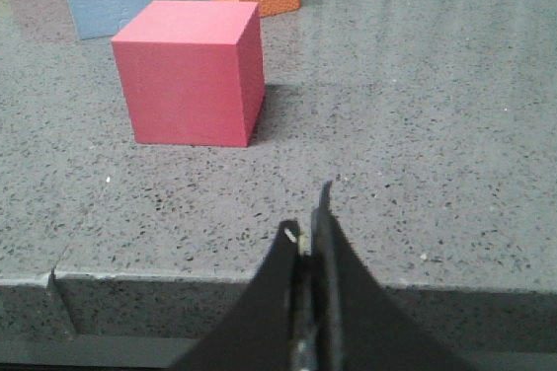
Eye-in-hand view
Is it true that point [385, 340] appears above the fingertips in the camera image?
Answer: no
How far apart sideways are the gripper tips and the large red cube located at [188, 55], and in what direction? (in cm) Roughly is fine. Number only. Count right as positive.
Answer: -6
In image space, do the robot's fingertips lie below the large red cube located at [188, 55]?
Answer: yes
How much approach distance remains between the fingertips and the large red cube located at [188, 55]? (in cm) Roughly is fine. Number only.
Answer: 13
